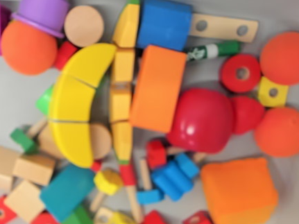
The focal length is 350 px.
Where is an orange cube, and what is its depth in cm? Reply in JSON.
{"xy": [239, 192], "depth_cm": 44.5}
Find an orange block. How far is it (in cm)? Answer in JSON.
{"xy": [157, 88], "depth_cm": 39.0}
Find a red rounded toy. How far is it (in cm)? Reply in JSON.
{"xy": [202, 120], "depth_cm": 39.0}
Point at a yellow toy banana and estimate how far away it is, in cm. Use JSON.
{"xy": [77, 104], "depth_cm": 38.5}
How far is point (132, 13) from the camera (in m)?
0.375
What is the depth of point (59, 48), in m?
0.406
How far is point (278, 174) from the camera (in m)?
0.480
